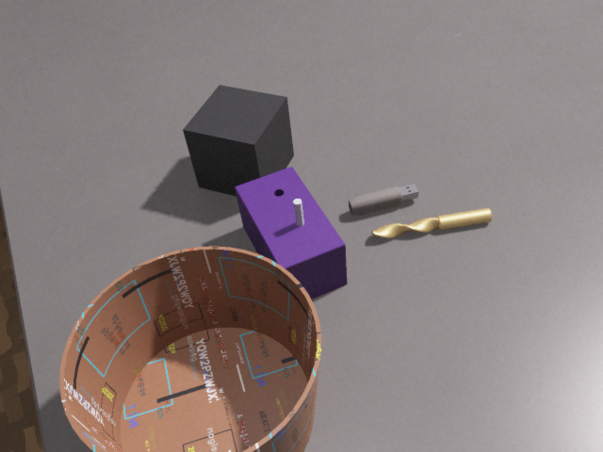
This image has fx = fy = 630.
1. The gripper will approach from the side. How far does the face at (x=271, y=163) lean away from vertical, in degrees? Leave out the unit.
0
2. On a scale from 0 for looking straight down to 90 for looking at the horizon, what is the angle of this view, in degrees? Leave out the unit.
43
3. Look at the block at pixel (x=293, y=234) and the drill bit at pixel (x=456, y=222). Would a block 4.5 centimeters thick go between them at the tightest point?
No.
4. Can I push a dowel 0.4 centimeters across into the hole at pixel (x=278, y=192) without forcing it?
Yes.
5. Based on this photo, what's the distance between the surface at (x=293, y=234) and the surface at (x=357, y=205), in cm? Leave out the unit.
6.6
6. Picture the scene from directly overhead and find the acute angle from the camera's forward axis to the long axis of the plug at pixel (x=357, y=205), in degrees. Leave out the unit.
80
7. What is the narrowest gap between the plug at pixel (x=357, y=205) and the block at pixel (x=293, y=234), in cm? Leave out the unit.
2.8
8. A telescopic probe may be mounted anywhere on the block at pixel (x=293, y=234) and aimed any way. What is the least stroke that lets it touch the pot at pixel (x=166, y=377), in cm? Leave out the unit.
1.7
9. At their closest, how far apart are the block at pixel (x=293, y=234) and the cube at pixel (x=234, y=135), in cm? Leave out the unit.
1.4
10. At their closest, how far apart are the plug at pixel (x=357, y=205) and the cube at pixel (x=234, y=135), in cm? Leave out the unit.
5.7
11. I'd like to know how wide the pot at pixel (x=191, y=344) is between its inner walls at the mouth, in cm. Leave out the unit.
11.3
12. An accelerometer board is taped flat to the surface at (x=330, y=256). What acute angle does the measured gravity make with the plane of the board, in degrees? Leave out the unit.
1
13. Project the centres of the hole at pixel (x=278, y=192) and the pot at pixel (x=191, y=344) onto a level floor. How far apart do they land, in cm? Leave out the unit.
12.8
